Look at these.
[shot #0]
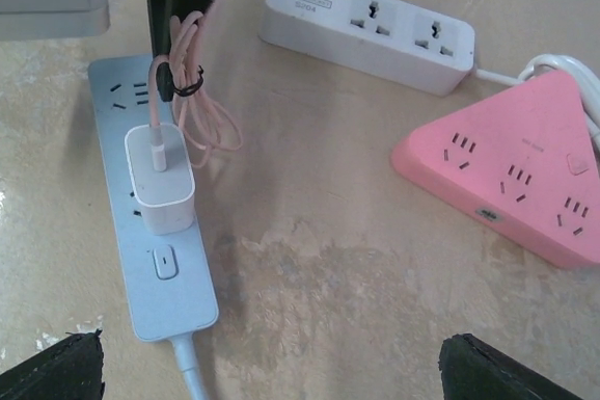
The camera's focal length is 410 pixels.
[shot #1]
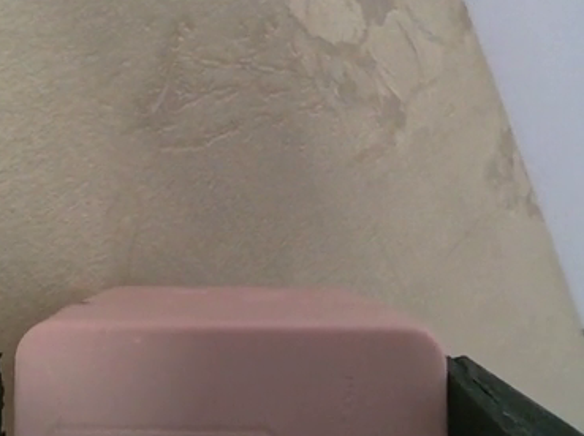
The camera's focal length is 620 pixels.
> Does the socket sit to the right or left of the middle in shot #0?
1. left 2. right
2.
